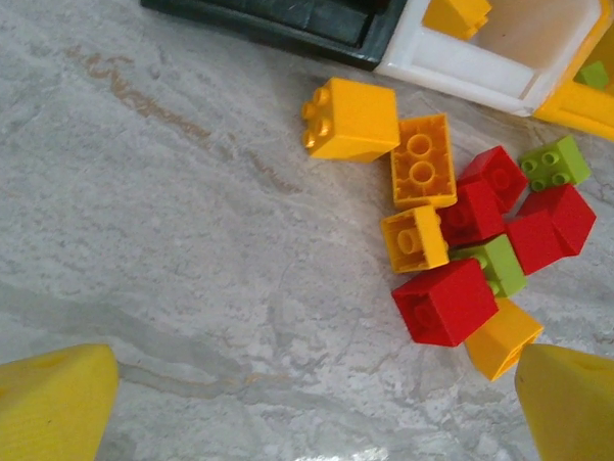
### Which side should the green brick seen at [556, 164] be moved toward, right or left in this photo, to come in line with the gripper?
A) left
B) right
A) left

### Pretend the robot grabs the green brick seen at [556, 164] and brings it to the red lego seen at [446, 302]. Does the gripper carry it left or right in the frame?
A) left
B) right
A) left

### Say whether the red lego seen at [446, 302] appears up or down from the green brick seen at [556, 164] in the image.
A) up
B) down
B) down

